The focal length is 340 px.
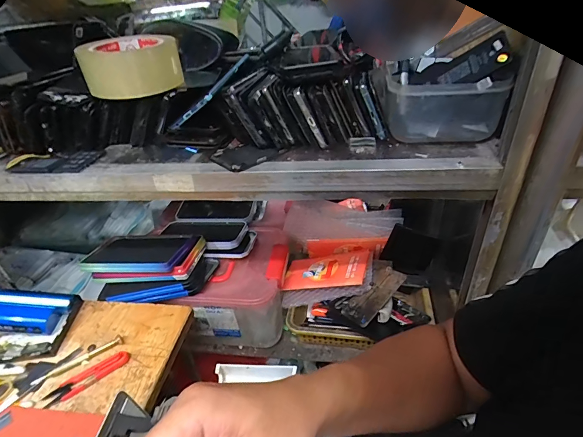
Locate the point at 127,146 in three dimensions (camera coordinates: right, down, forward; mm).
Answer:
(-225, -99, 470)

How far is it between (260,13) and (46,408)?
1767mm

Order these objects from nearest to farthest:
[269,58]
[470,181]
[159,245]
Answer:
[470,181] → [269,58] → [159,245]

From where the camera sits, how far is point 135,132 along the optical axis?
0.449 meters

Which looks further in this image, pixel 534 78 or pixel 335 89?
pixel 335 89

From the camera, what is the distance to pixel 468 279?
43.2cm

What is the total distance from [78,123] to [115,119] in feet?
0.145

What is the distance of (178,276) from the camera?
22.01 inches

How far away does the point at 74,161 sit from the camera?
0.430 m

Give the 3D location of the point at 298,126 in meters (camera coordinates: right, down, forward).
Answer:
(0.008, -0.106, 0.397)

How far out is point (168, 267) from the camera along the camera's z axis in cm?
54.5

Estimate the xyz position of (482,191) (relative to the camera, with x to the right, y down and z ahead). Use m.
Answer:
(0.196, -0.028, 0.352)

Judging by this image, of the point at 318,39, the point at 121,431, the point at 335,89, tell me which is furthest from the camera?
the point at 318,39

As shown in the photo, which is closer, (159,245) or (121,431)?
(121,431)

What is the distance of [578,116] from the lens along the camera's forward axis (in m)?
0.297

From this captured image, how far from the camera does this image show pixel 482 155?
0.358m

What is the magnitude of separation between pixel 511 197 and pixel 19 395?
61.7cm

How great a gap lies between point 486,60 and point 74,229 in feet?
2.960

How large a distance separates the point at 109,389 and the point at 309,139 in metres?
0.394

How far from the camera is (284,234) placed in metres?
0.703

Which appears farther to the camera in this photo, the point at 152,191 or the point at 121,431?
the point at 152,191

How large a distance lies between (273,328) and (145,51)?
1.585ft

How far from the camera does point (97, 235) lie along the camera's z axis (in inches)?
34.09
